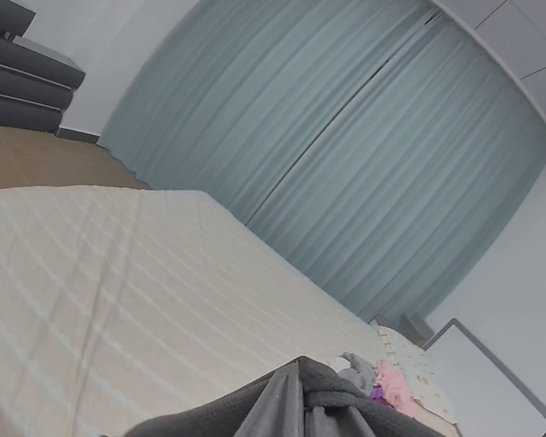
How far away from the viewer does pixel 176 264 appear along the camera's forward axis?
72.9 cm

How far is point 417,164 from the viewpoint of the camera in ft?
5.41

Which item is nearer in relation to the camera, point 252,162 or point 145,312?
point 145,312

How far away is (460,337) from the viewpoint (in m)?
1.25

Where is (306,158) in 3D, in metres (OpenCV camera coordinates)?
(0.243, -0.444, 1.778)

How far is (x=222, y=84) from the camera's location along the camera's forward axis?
72.02 inches

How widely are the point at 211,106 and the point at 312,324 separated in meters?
1.73

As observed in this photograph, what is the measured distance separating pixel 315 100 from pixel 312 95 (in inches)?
2.08

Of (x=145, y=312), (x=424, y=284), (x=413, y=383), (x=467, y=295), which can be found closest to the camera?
(x=145, y=312)

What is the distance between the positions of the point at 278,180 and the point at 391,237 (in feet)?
3.17

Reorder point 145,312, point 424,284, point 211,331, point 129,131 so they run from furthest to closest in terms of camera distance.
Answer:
point 129,131 → point 424,284 → point 211,331 → point 145,312

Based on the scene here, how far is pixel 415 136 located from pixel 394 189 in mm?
448

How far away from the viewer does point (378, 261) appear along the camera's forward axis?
1.77m

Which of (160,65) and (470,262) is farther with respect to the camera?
(160,65)

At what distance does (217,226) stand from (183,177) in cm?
90.5

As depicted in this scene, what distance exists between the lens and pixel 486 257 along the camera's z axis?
5.049 ft

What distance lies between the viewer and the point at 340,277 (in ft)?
5.98

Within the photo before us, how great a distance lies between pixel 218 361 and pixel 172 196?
0.89 m

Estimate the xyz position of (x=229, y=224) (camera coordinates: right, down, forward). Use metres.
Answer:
(-0.251, 0.031, 1.421)

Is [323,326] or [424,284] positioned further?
[424,284]

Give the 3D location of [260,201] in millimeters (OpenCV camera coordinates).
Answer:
(-93, -129, 1860)

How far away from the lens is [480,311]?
125.7 cm

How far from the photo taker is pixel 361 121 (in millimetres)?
1689
